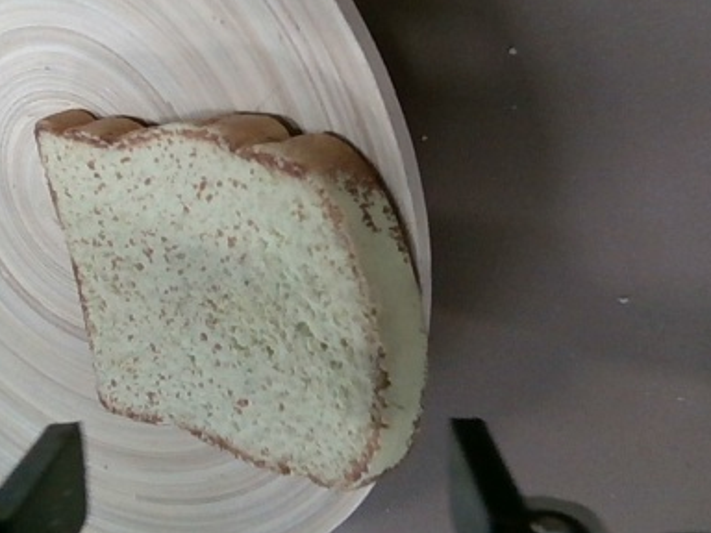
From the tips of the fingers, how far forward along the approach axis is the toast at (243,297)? 4.9 centimetres
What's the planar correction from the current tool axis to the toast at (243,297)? left by 0.9 centimetres, up by 2.0 centimetres
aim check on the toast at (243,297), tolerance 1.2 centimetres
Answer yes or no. no
